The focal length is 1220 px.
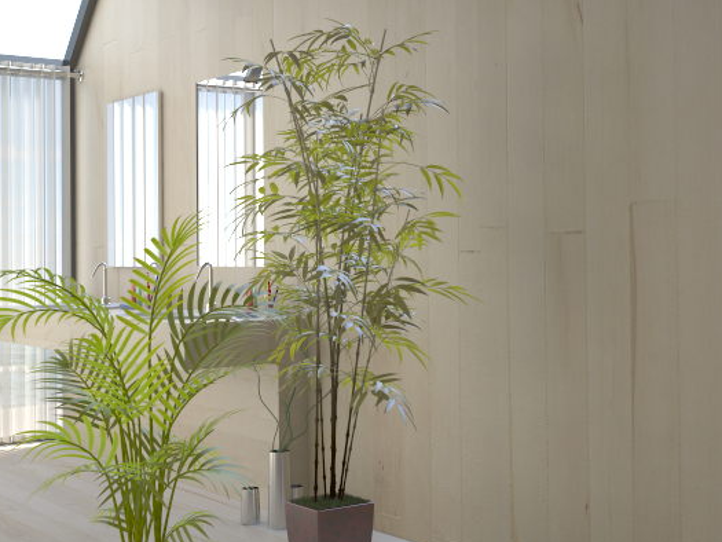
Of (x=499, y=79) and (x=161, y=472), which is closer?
(x=161, y=472)

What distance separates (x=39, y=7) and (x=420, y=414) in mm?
13720

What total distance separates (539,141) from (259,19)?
6.38 feet

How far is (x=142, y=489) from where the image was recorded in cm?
315

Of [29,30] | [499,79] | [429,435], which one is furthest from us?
[29,30]

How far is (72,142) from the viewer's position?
23.4 ft

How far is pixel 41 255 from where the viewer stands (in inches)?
273

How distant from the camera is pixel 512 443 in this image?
391cm

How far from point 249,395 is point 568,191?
6.47 feet

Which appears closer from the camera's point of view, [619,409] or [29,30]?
[619,409]

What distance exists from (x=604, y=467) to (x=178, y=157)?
3135 millimetres

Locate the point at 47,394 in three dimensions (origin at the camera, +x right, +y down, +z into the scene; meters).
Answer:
(-1.73, 0.68, 7.02)

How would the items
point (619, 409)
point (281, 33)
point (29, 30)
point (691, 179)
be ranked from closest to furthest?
point (691, 179) < point (619, 409) < point (281, 33) < point (29, 30)

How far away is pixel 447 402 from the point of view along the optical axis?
4199mm

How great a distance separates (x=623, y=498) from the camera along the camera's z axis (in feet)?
11.4

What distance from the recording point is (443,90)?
4.19 metres

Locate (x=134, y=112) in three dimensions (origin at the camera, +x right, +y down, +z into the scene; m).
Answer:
(-1.15, -0.82, 6.38)

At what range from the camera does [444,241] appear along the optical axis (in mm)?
4196

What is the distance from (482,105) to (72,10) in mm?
13787

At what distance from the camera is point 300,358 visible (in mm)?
4974

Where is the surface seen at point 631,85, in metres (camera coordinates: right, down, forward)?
(0.78, -0.53, 3.43)

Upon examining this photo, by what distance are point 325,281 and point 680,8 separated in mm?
1336

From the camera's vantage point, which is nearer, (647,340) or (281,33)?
(647,340)
